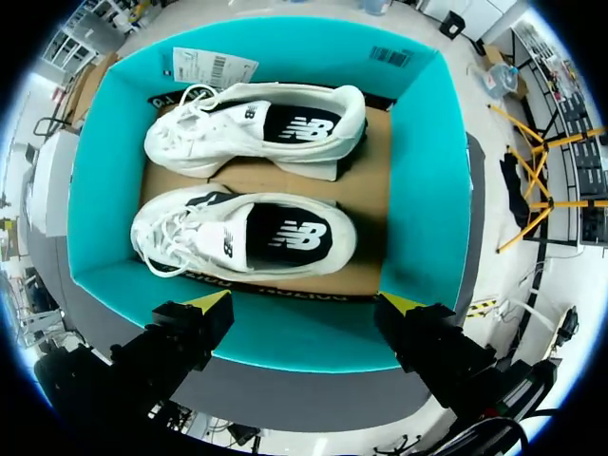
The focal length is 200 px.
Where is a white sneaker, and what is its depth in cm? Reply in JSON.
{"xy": [205, 228], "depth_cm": 16.5}
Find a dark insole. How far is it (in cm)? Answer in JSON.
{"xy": [286, 237], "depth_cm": 21.1}
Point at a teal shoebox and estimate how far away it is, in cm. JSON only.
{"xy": [283, 332], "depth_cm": 15.2}
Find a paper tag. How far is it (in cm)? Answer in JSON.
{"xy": [205, 66], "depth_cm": 16.8}
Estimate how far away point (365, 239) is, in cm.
25.5
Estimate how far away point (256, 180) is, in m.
0.258
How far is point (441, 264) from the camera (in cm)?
13.3
